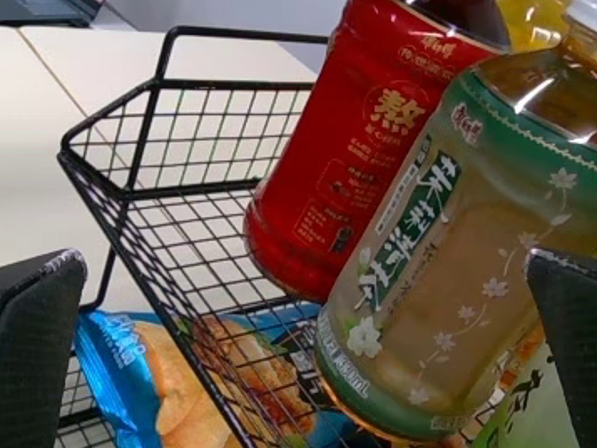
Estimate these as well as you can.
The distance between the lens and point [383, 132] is 213 mm.
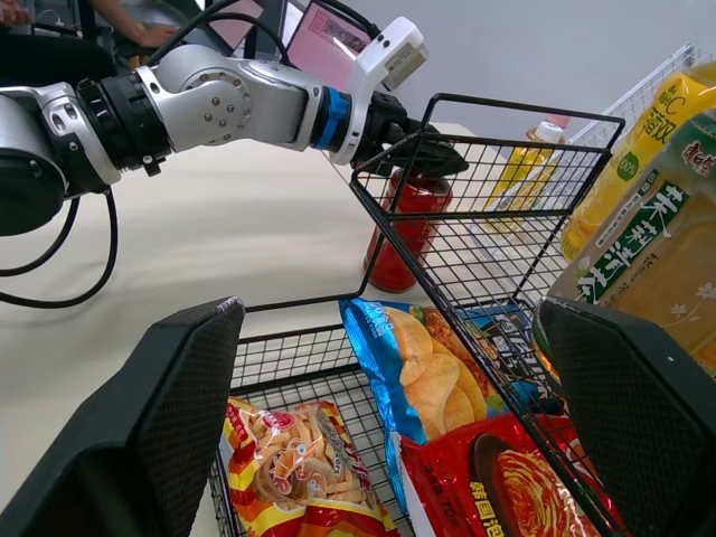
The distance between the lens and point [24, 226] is 250 mm.
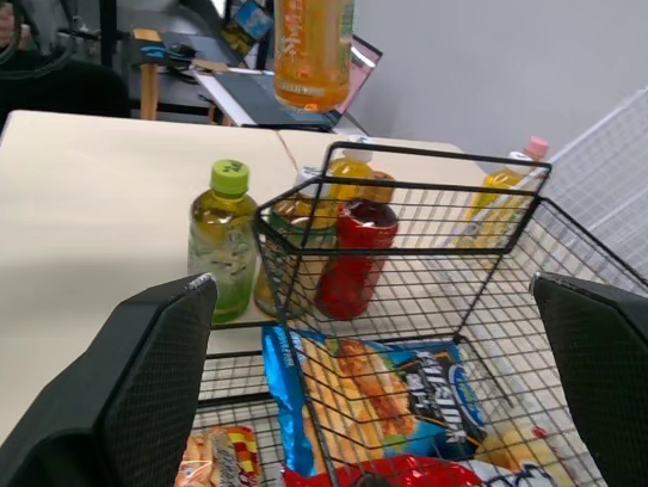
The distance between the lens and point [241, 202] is 376 mm.
